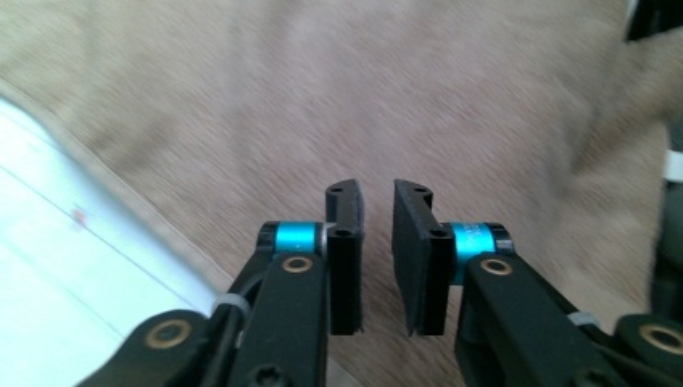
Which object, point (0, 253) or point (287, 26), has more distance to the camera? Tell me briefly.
When point (0, 253) and point (287, 26) are compared by camera distance, the farther is point (287, 26).

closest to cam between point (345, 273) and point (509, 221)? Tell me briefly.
Depth-wise, of point (345, 273) and point (509, 221), the nearer is point (345, 273).

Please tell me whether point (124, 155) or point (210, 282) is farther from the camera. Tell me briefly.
Between point (124, 155) and point (210, 282), the one lying at greater depth is point (124, 155).

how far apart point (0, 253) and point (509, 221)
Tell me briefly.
The real-world distance between point (0, 253) and point (509, 221) is approximately 19.9 cm.

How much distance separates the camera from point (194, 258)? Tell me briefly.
Point (194, 258) lies at roughly 13.5 cm from the camera.

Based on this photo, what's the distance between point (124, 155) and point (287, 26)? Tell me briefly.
The 3D distance between point (124, 155) and point (287, 26) comes to 12.7 cm.

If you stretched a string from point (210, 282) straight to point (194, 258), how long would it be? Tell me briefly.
Going straight from point (210, 282) to point (194, 258) covers 1.3 cm.

